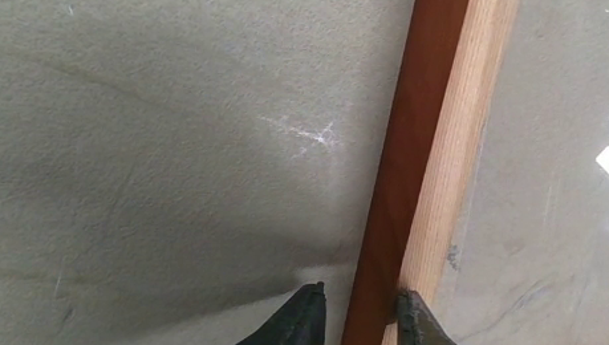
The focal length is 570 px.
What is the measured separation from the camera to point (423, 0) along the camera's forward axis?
0.13 m

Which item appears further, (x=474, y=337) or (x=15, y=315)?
(x=474, y=337)

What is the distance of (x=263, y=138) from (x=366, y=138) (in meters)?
0.03

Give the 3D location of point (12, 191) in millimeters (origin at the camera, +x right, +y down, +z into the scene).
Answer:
(-55, 4, 117)

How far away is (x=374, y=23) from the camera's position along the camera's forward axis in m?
0.13

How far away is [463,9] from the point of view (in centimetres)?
12.2

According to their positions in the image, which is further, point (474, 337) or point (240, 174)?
point (474, 337)

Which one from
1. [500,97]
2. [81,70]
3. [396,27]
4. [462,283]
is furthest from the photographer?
[462,283]

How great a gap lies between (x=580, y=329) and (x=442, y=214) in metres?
0.14

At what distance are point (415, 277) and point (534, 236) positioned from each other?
2.54 inches

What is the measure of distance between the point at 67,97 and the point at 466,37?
8.1cm

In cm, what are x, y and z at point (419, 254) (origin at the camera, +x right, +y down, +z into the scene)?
(3.0, 2.1, 14.5)

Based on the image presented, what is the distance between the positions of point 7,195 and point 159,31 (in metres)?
0.04

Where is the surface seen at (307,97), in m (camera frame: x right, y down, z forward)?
(0.001, -0.017, 0.132)

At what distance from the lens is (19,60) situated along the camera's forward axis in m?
0.11

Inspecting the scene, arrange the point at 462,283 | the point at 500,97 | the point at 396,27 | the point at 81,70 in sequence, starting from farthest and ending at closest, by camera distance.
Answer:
1. the point at 462,283
2. the point at 500,97
3. the point at 396,27
4. the point at 81,70

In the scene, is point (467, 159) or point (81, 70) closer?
point (81, 70)

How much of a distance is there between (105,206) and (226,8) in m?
0.05

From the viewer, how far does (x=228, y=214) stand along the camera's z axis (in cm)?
13.7

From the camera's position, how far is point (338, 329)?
16.7 centimetres

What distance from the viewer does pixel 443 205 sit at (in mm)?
141

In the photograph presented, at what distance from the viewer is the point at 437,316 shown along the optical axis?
0.18 metres

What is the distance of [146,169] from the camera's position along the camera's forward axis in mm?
125
